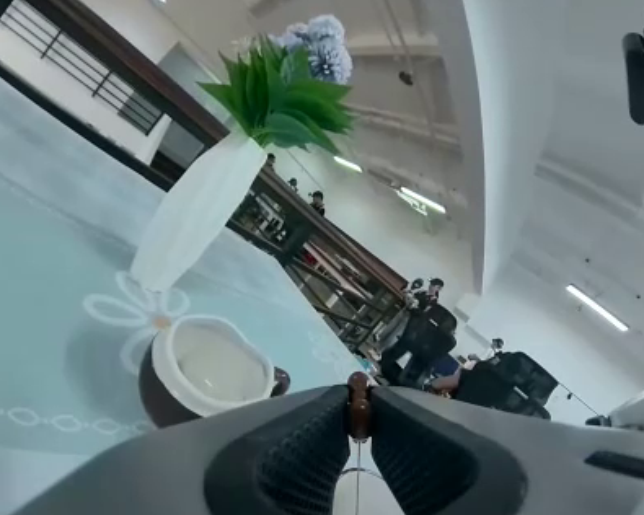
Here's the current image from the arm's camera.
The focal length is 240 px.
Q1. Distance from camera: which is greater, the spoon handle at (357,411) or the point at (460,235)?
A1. the point at (460,235)

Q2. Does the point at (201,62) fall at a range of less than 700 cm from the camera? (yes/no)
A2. yes

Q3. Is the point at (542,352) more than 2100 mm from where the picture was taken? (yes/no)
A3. yes

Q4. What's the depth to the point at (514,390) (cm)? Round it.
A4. 92 cm

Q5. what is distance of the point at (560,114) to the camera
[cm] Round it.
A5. 171 cm

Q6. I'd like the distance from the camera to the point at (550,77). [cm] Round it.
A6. 141 cm

